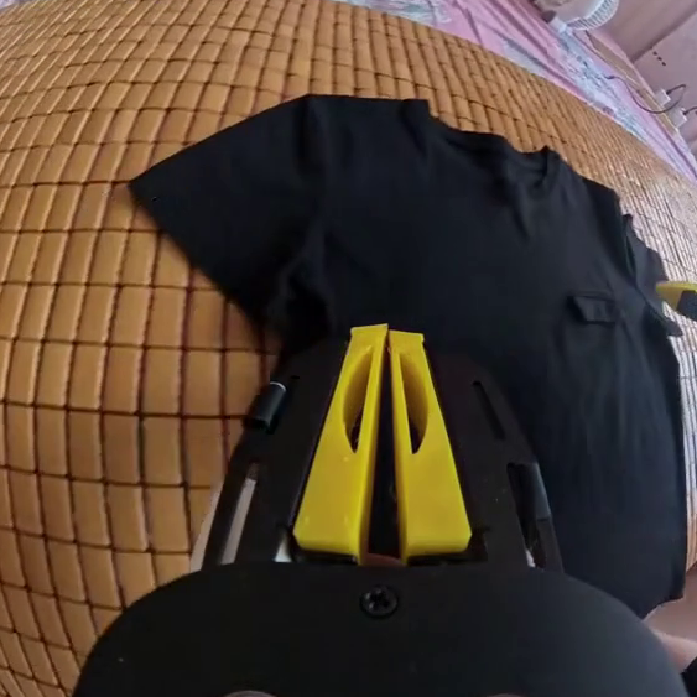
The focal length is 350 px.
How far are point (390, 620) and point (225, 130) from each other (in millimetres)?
373

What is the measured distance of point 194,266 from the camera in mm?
258

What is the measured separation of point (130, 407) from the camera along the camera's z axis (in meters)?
0.219

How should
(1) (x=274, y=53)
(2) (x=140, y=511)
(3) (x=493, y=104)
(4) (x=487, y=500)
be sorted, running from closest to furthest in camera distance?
(4) (x=487, y=500) → (2) (x=140, y=511) → (1) (x=274, y=53) → (3) (x=493, y=104)

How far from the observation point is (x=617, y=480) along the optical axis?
0.314 meters

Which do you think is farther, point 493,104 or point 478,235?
point 493,104

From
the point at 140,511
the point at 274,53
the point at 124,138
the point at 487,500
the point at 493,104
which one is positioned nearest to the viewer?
the point at 487,500

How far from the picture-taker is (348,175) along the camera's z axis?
0.308 metres

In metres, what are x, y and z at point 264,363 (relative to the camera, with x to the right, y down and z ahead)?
(-0.062, 0.011, 0.255)

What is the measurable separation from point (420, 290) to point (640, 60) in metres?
2.629

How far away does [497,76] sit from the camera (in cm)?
47.1

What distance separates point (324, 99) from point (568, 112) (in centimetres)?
56.5

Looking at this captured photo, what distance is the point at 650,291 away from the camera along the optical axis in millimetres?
420

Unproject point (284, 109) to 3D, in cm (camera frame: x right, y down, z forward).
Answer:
(-7.5, -24.9, 31.4)

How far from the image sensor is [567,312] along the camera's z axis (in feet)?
1.158

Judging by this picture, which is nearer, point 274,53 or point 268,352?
point 268,352

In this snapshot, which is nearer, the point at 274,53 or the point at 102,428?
the point at 102,428

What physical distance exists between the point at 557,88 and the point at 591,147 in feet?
0.622

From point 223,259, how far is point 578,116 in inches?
30.45

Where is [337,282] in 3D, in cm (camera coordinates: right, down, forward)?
(-0.9, -5.3, 28.1)

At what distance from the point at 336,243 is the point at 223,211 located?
0.100 m

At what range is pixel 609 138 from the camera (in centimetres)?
56.5

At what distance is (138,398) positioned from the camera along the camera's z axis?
222 mm
